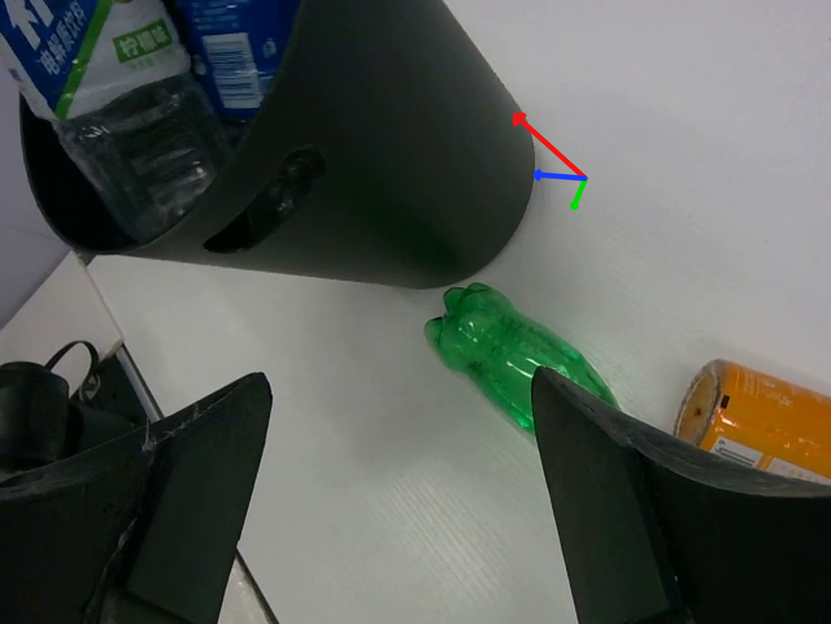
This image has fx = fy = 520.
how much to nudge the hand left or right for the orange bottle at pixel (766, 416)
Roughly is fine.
Right: 168mm.

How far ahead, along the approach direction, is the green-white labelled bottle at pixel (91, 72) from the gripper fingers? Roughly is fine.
About 124mm.

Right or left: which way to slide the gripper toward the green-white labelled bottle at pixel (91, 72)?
Left.

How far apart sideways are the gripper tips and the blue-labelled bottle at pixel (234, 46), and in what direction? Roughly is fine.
Left: 74mm.

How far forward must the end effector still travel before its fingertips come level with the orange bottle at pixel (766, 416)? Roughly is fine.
About 34mm.

